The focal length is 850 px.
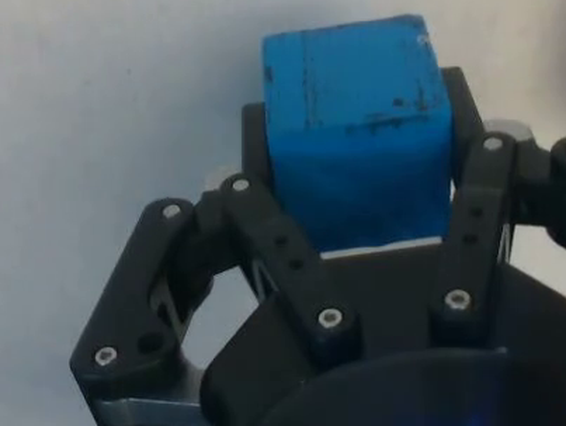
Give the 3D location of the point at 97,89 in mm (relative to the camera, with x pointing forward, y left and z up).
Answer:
(344, 75, 50)

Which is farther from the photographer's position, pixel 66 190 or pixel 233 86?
pixel 66 190

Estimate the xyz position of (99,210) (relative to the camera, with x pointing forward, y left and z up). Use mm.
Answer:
(385, 84, 1)

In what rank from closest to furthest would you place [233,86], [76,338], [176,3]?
1. [176,3]
2. [233,86]
3. [76,338]

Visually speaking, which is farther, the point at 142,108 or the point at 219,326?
the point at 219,326

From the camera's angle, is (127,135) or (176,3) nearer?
(176,3)

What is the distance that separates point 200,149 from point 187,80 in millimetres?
34

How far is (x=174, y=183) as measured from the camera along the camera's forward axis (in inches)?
14.77

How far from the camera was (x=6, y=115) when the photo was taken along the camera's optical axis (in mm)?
352

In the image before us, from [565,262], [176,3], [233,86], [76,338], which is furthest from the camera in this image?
[76,338]

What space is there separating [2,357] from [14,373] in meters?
0.013

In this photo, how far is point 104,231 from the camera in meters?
0.393

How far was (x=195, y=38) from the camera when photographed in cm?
33.0

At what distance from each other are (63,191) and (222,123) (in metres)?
0.081

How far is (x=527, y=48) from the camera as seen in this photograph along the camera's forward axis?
334mm

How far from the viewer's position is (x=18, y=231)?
39.3 centimetres

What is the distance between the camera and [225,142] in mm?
361

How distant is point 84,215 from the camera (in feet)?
1.270

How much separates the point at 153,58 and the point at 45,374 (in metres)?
0.210

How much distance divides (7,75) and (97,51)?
39 mm

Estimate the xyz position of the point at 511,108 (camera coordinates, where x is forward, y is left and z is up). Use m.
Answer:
(0.351, -0.091, 0.042)

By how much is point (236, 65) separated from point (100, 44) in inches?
2.10

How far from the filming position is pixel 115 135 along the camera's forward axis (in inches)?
14.12
